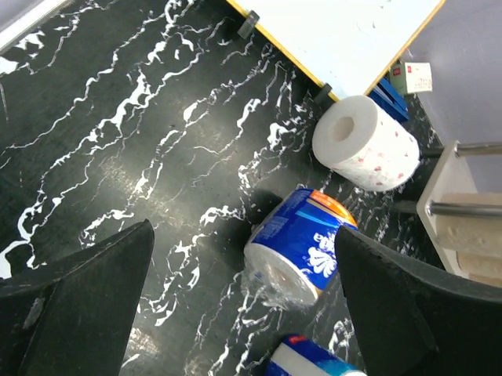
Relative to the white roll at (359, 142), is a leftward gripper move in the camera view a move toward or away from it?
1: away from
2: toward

1

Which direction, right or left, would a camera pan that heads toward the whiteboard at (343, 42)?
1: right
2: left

1

